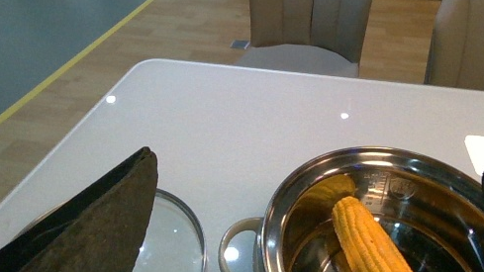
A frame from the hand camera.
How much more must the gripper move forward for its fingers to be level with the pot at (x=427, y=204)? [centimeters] 21.4 cm more.
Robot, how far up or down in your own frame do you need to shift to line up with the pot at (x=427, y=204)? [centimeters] Roughly 24.6 cm down.
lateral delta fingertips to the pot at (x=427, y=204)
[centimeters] For the pot at (x=427, y=204): 14.3 cm to the right.
